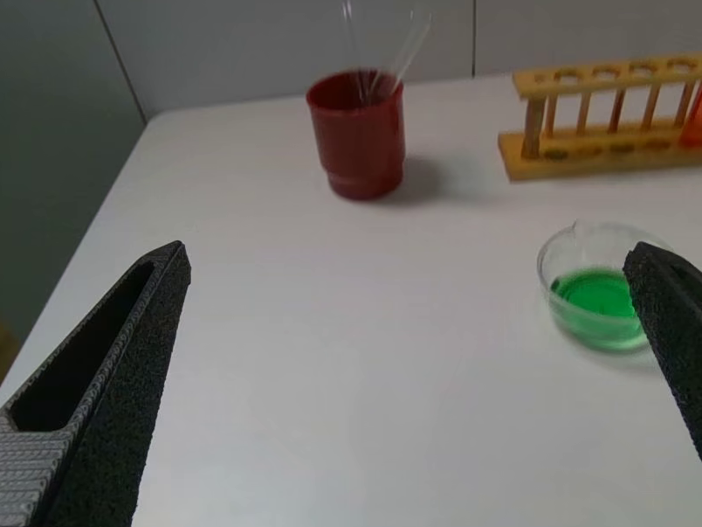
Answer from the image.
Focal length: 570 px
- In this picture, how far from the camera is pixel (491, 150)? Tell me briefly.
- The distance between the lens and pixel (491, 150) is 54.2 centimetres.
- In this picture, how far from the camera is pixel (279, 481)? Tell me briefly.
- The distance between the lens and pixel (279, 481) is 32.2 centimetres.
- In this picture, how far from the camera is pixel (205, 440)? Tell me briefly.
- The distance between the lens and pixel (205, 440) is 34.9 centimetres.
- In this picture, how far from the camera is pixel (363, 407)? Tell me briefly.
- The distance between the lens and pixel (363, 407) is 35.0 centimetres.
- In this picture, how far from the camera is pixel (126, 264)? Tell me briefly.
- The distance between the lens and pixel (126, 264) is 48.6 centimetres.
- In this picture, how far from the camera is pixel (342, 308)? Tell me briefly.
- The distance between the lens and pixel (342, 308) is 41.5 centimetres.
